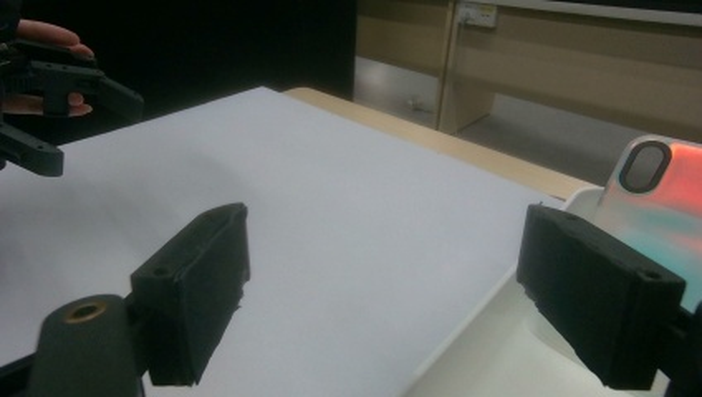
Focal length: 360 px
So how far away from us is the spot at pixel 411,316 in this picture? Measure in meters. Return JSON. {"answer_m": 0.272}
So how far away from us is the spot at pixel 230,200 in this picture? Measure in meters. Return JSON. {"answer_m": 0.396}
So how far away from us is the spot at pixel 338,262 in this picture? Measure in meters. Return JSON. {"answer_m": 0.319}
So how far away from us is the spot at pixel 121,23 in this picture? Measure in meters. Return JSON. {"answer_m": 0.924}
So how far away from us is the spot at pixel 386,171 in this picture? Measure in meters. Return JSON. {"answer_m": 0.448}
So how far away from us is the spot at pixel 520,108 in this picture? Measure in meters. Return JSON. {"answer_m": 2.299}
